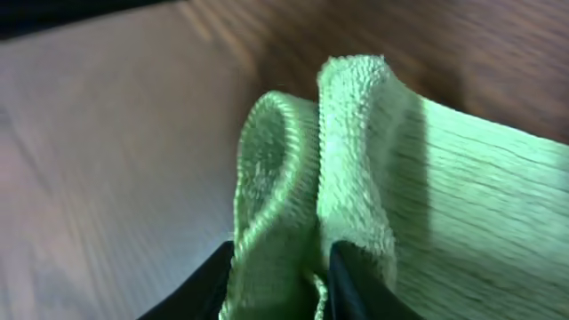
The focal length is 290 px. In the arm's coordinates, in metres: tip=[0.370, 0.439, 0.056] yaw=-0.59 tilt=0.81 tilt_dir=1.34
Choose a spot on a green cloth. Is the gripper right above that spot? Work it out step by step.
Green cloth: pixel (468, 182)
Where the gripper would land: (322, 261)
Gap right in the image ≈ 0.070 m
Gap up in the image ≈ 0.034 m
Image right, in the arm's axes = (cos(yaw), sin(yaw)) = (cos(-0.59), sin(-0.59)) = (0.831, -0.556)
Image up, in the arm's axes = (-sin(yaw), cos(yaw)) = (0.556, 0.831)
Move = gap right × image right + gap up × image up = 0.070 × (0.831, -0.556) + 0.034 × (0.556, 0.831) = (0.077, -0.011) m
Goal = tip + move = (0.370, 0.439) + (0.077, -0.011) = (0.447, 0.428) m
Length of the move = √(0.077² + (-0.011)²) = 0.078 m
Lined up (within 0.02 m)? 0.078 ≥ 0.02, so no
